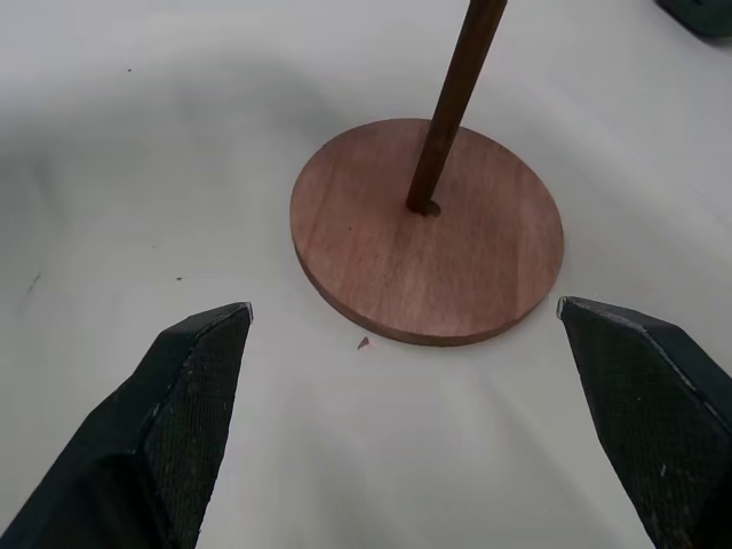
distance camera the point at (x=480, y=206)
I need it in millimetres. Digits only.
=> 235
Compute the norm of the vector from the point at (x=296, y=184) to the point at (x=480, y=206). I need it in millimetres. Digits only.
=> 96
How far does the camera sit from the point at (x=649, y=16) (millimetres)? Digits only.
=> 378
